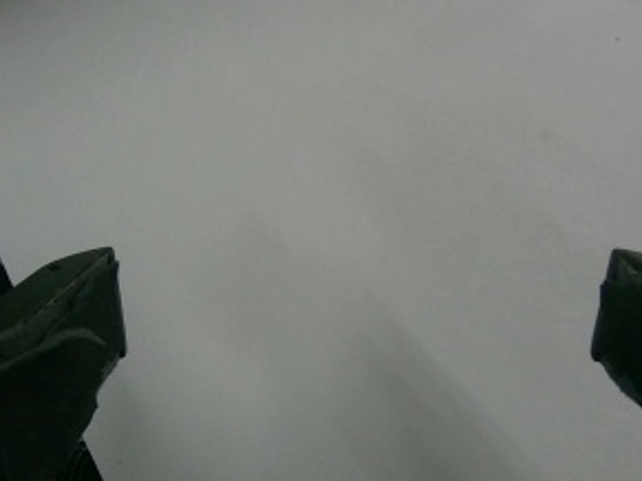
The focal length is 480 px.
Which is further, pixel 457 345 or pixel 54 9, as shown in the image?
pixel 54 9

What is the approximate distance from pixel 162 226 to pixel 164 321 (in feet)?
0.124

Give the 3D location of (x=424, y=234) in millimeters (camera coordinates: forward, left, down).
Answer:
(173, -37, -2)

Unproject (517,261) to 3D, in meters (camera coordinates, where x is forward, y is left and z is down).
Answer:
(0.166, -0.067, 0.007)

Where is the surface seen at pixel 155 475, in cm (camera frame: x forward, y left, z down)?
(14.4, 5.0, 7.1)

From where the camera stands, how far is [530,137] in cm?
18.8

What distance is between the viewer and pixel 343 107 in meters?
0.201

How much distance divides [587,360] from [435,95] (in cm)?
11.6

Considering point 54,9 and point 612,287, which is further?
point 54,9

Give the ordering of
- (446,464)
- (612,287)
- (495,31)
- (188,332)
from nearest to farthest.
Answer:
(612,287) → (446,464) → (188,332) → (495,31)

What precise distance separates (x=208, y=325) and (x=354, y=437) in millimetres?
60

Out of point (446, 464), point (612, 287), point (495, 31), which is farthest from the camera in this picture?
point (495, 31)

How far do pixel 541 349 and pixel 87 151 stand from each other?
7.46 inches

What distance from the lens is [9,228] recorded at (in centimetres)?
18.5

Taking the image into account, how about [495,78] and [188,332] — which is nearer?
[188,332]

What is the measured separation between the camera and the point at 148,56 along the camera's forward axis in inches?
8.77

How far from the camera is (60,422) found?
6.9 centimetres

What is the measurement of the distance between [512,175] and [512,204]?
13 millimetres

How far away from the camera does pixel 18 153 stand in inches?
7.96

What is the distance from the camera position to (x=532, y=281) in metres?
0.162

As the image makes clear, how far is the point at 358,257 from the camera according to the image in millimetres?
171

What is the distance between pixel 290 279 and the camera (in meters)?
0.169

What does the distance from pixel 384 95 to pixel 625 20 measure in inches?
4.43
